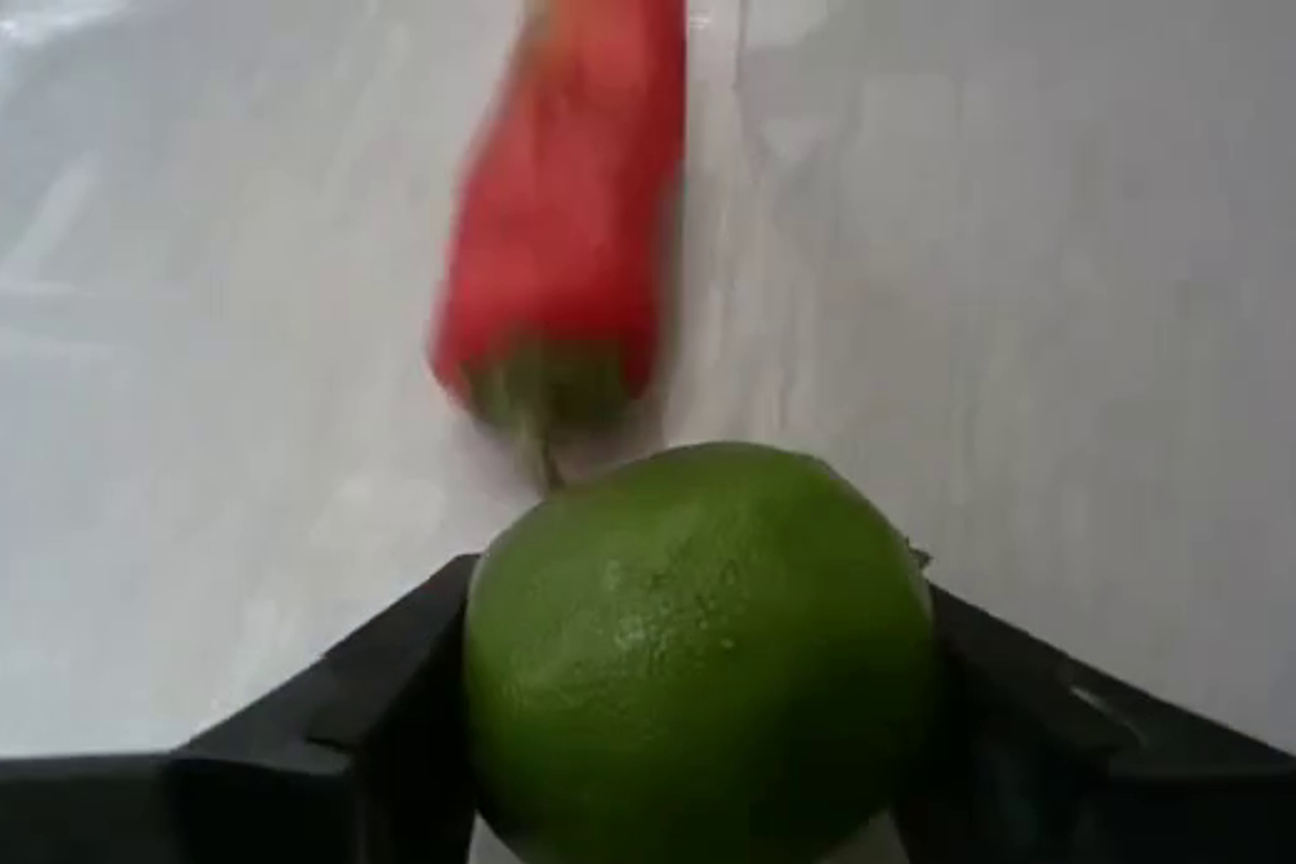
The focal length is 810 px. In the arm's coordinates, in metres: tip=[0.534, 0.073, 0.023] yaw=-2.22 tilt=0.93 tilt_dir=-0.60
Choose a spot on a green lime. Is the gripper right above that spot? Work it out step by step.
Green lime: pixel (695, 662)
Going straight down, the gripper lands at: (672, 598)
Gap right in the picture ~ 0.002 m
Gap up in the picture ~ -0.020 m
Picture right, in the arm's axes = (cos(yaw), sin(yaw)) = (cos(-2.22), sin(-2.22)) = (-0.605, -0.797)
Picture up, in the arm's axes = (-sin(yaw), cos(yaw)) = (0.797, -0.605)
Move = gap right * picture right + gap up * picture up = 0.002 * (-0.605, -0.797) + (-0.020) * (0.797, -0.605) = (-0.017, 0.011) m
Goal = tip + move = (0.534, 0.073) + (-0.017, 0.011) = (0.517, 0.084) m
Distance to move = sqrt((-0.017)**2 + 0.011**2) = 0.02025 m
Lined up (within 0.02 m)? 0.02025 >= 0.02, so no
